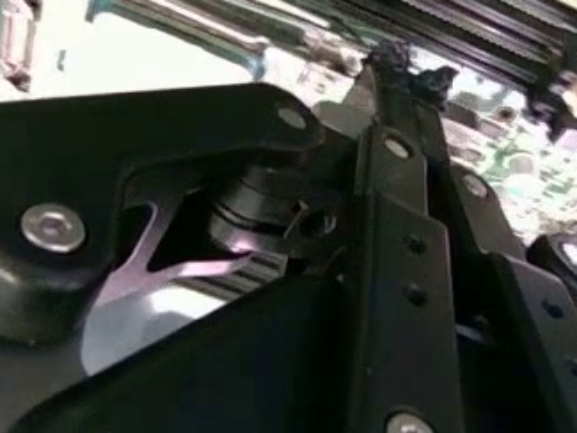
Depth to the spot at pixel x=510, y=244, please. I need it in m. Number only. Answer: 0.112
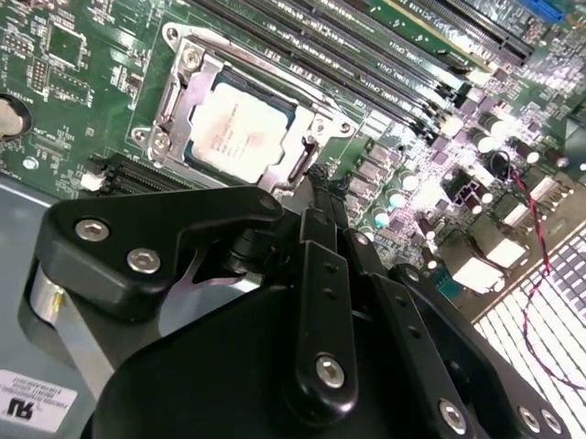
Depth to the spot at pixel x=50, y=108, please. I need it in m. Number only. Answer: 0.189
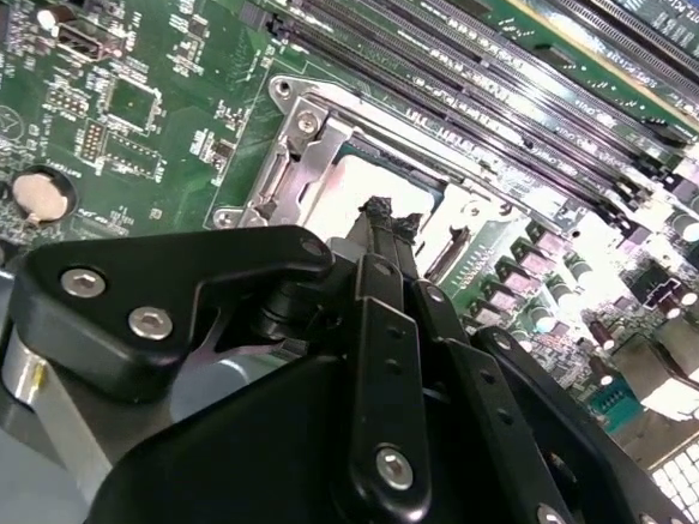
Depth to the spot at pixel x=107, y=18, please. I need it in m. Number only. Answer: 0.152
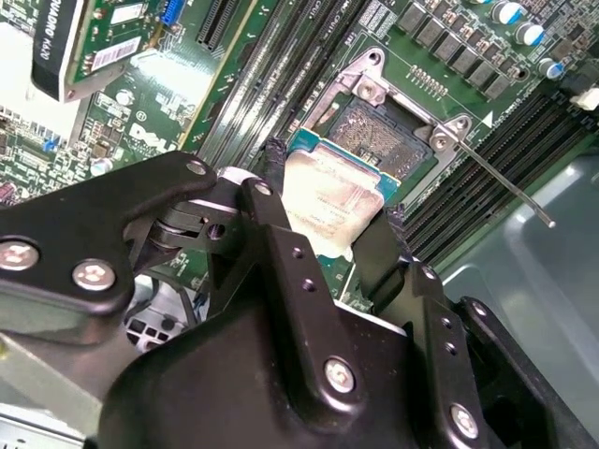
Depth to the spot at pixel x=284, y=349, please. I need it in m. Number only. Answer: 0.066
